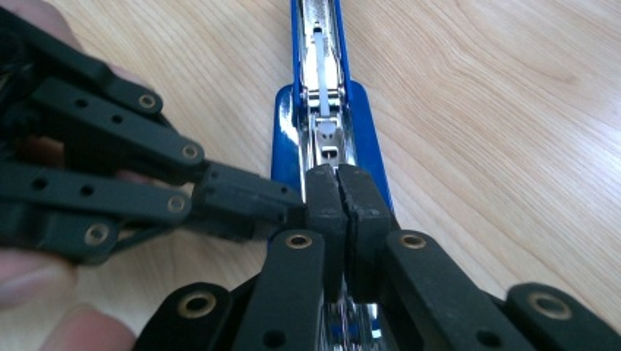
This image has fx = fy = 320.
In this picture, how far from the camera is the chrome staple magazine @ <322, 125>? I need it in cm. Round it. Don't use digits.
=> thirteen centimetres
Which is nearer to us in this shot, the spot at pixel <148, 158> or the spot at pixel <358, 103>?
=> the spot at pixel <148, 158>
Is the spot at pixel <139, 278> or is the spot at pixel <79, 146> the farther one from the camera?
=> the spot at pixel <139, 278>
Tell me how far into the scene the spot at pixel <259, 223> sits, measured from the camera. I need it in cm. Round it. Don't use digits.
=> eleven centimetres
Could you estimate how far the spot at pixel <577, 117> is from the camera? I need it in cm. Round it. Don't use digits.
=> seventeen centimetres
